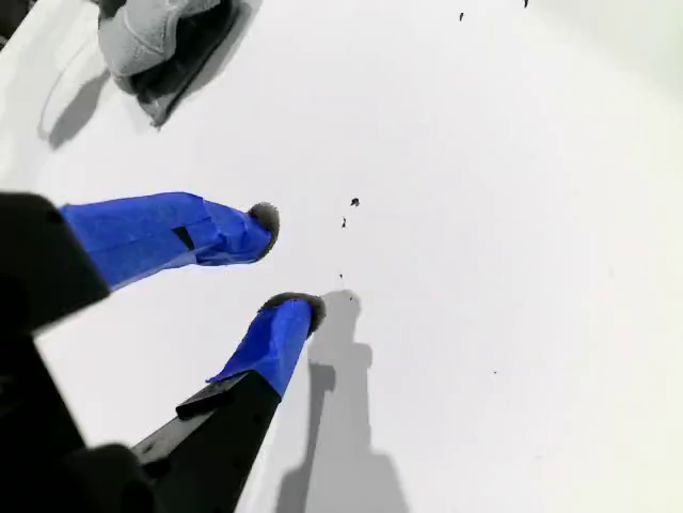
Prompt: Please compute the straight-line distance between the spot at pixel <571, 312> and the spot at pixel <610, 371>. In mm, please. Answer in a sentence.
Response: The direct distance between the spot at pixel <571, 312> and the spot at pixel <610, 371> works out to 17 millimetres.

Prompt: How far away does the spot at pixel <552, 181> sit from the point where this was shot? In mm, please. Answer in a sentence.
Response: From where the picture was taken, the spot at pixel <552, 181> is about 138 millimetres away.

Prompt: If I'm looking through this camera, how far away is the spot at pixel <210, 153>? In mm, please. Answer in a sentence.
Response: The distance between the lens and the spot at pixel <210, 153> is 245 millimetres.

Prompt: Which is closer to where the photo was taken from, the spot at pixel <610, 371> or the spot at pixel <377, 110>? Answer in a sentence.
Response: Between the spot at pixel <610, 371> and the spot at pixel <377, 110>, the one closer to the camera is the spot at pixel <610, 371>.

